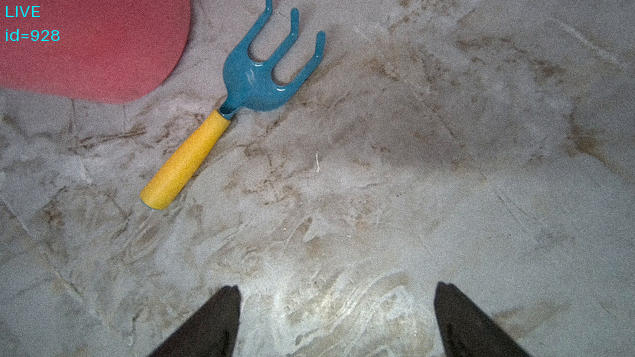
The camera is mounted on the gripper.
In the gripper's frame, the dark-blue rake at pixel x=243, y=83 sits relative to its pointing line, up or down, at 47 millimetres up.
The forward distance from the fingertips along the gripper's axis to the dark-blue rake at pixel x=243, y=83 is 163 millimetres.
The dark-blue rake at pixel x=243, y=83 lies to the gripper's left.
